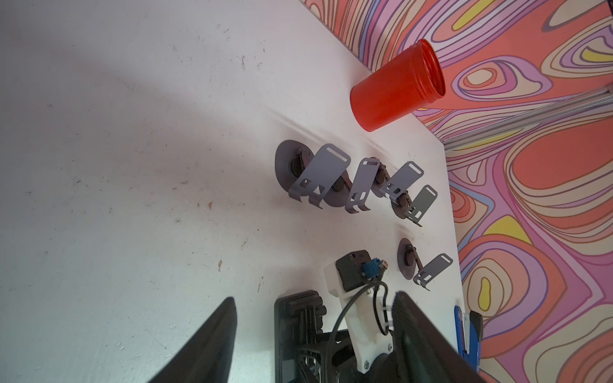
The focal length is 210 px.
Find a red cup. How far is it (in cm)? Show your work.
Pixel: (405, 85)
Opposite edges: (385, 65), (409, 113)
Span in the image = √((409 − 385)² + (113 − 65)²) = 54 px
Actual span ≈ 9.8 cm
Distance from the camera = focal length × actual span / span in the image = 210 × 9.8 / 54 = 38.1 cm
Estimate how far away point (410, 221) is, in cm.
54.7
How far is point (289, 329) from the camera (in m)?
0.26
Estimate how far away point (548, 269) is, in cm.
59.3
